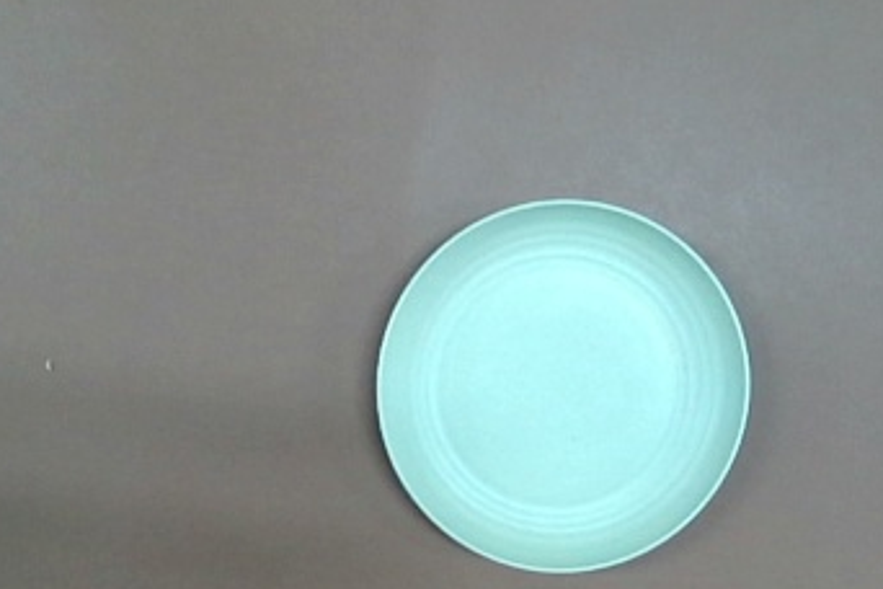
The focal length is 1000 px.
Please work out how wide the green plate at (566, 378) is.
Roughly 22 cm.

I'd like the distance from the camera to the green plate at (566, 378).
Roughly 62 cm.

